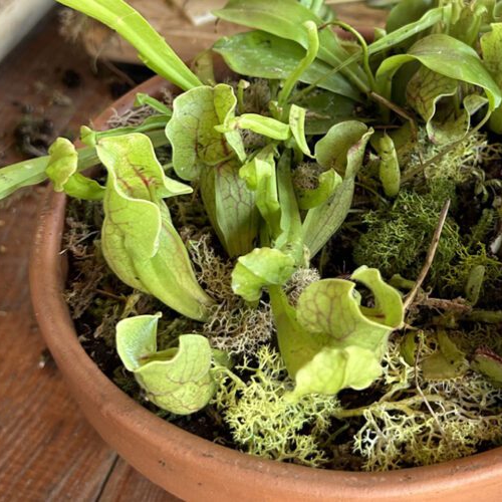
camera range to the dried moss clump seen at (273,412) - 42 cm
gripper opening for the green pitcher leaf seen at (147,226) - 4 cm
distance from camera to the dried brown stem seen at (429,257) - 43 cm
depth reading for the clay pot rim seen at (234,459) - 40 cm
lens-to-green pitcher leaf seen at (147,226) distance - 39 cm
